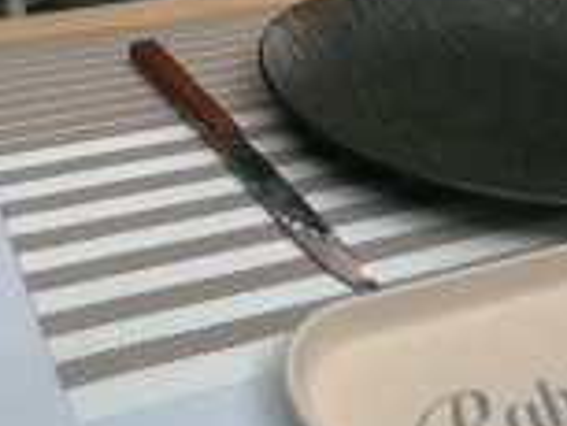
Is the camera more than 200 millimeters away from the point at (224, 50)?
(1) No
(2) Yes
2
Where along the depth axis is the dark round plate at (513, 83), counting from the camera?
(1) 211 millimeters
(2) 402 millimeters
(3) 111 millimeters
2
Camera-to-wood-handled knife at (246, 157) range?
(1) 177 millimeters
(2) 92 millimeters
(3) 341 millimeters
3
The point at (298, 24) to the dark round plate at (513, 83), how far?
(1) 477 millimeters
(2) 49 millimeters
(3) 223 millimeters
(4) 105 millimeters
4
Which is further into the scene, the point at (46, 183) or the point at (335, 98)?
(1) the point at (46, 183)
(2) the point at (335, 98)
2
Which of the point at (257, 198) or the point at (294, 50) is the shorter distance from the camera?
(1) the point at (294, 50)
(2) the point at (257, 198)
2
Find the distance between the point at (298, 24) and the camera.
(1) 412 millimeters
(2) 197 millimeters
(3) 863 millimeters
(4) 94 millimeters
1
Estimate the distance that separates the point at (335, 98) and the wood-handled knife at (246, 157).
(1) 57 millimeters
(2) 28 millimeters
1
